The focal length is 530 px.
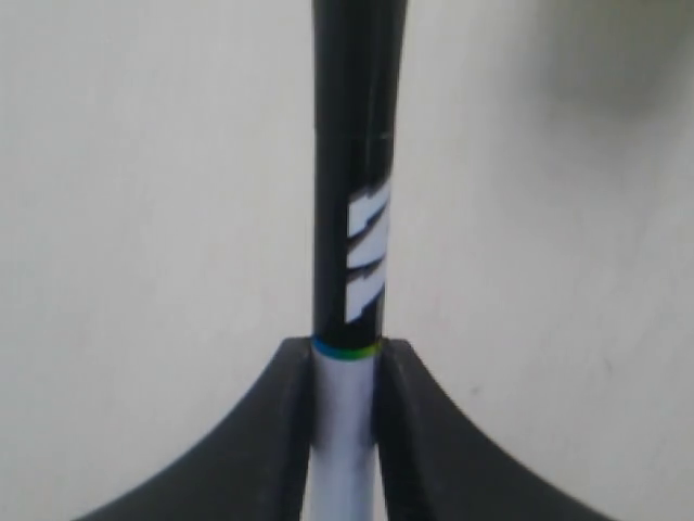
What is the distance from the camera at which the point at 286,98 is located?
211 millimetres

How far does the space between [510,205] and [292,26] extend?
10.8 centimetres

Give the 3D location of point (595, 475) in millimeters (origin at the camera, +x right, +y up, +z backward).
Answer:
(100, -96, -216)

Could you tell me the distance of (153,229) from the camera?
232 millimetres

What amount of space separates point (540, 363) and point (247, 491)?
174mm

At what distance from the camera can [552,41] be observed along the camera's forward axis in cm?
19.1

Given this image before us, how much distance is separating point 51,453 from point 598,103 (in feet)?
0.946

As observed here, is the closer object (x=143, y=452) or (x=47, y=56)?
(x=47, y=56)

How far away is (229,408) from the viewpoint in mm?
241

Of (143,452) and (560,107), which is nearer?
(560,107)

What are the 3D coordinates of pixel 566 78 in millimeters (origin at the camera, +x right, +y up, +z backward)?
(79, 56, -192)

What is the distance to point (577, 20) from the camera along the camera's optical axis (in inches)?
7.43

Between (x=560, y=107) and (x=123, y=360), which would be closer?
(x=560, y=107)

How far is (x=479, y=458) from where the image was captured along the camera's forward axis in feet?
0.240

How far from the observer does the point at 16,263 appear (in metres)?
0.248

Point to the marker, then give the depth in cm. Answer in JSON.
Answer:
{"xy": [354, 216], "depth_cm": 8.7}

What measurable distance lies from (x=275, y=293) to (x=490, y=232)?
0.092 m

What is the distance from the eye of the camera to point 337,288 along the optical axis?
0.093m
